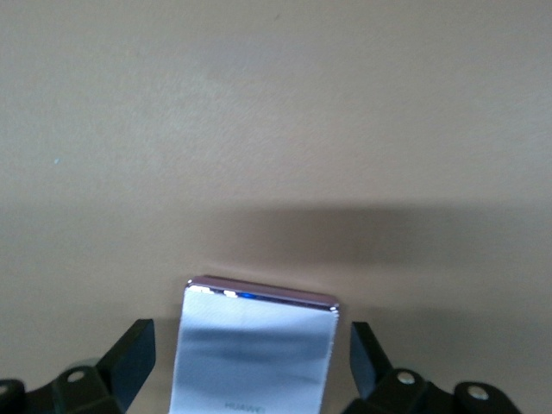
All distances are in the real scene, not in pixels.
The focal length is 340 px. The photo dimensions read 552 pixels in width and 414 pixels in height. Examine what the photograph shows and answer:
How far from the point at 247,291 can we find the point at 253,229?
31 mm

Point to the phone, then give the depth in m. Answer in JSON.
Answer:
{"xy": [254, 354], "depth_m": 0.160}

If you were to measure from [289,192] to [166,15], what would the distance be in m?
0.10

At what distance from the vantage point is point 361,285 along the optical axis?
0.17m

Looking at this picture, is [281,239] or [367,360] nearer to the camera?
[367,360]

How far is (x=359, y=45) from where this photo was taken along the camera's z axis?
0.520ft

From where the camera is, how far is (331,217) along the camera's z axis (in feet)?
0.55

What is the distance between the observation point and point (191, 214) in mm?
169

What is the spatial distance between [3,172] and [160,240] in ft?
0.29

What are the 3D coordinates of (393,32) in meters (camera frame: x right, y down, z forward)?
(0.055, -0.084, 0.157)

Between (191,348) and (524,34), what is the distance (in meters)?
0.22

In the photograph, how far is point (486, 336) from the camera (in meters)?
0.17

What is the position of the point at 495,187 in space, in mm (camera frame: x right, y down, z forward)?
(106, -10, 161)

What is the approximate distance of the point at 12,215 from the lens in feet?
0.57

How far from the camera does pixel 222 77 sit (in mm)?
163

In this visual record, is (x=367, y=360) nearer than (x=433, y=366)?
Yes

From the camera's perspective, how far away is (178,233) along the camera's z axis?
170 millimetres
